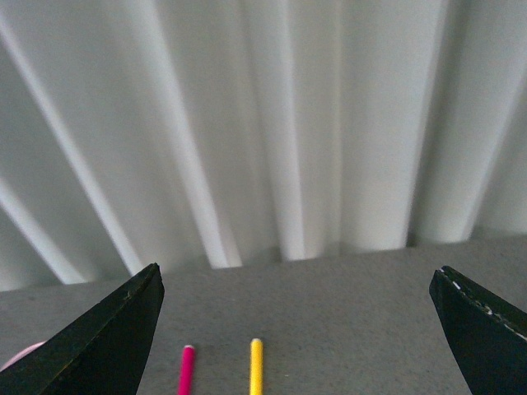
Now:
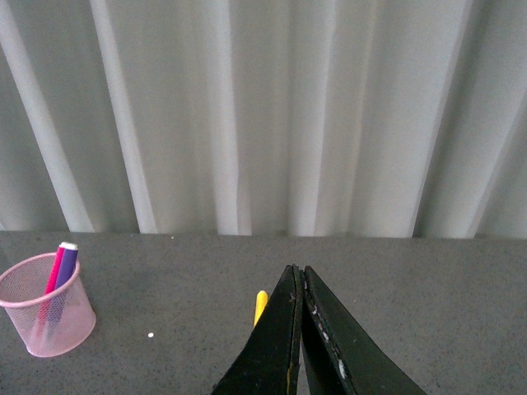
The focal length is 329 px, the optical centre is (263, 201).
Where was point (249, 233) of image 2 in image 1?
[240, 264]
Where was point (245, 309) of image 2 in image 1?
[241, 361]
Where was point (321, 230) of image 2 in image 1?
[312, 251]
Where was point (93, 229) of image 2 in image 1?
[84, 279]
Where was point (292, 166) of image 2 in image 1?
[273, 194]
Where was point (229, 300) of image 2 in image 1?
[224, 351]
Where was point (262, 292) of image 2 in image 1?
[255, 340]
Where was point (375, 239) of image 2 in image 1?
[367, 255]
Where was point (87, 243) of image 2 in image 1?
[80, 297]
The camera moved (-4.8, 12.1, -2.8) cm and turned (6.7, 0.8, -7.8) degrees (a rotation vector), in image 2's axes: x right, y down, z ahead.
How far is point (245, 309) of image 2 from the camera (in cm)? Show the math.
In image 1: (241, 361)
Lens distortion: small
Without the rotation = (241, 361) rotated by (-6.7, -0.8, 7.8) degrees = (209, 407)
Disparity in y = 407 - 309 = 98 px
Pixels from centre = 407 - 201 = 206 px
Depth = (focal length × move down - pixels from centre × move ahead) / disparity = (329 × 12.1 - 206 × (-2.8)) / 98 = (3980.9 - (-576.8)) / 98 = 4557.7 / 98 = 46.5 cm
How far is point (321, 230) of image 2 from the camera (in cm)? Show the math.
In image 1: (312, 251)
Lens distortion: small
Without the rotation = (312, 251) rotated by (-6.7, -0.8, 7.8) degrees = (298, 297)
Disparity in y = 297 - 230 = 67 px
Pixels from centre = 297 - 201 = 96 px
Depth = (focal length × move down - pixels from centre × move ahead) / disparity = (329 × 12.1 - 96 × (-2.8)) / 67 = (3980.9 - (-268.8)) / 67 = 4249.7 / 67 = 63.4 cm
